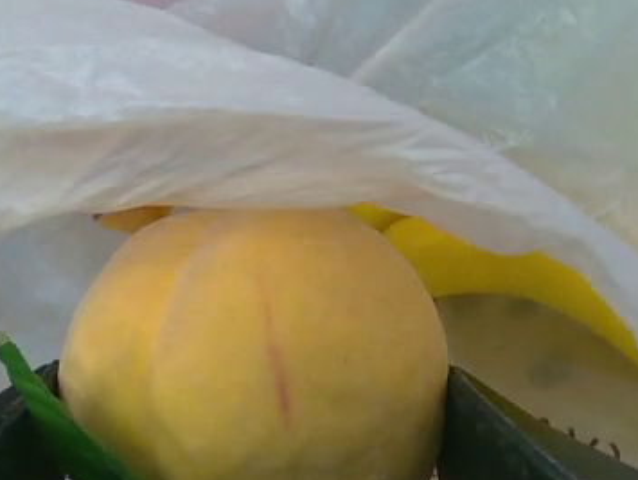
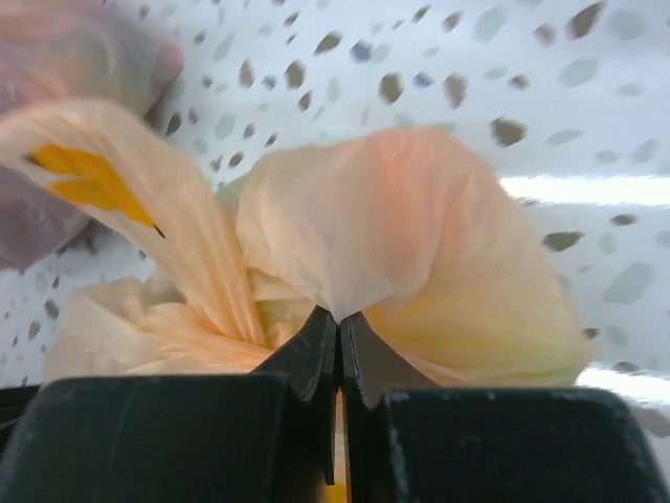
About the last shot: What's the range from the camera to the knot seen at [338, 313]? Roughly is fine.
Looks like 5 inches.
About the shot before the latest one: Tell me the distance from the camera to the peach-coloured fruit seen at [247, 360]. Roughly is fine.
It's 4 inches away.
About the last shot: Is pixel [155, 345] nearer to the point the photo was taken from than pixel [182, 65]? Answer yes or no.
Yes
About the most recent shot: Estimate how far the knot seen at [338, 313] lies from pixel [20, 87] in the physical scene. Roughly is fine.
Somewhere around 9 inches.
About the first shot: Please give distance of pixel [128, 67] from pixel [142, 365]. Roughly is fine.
Somewhere around 2 inches.
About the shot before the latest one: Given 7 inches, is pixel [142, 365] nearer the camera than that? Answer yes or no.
Yes
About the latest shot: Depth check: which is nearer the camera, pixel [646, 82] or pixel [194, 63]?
Pretty sure it's pixel [646, 82].
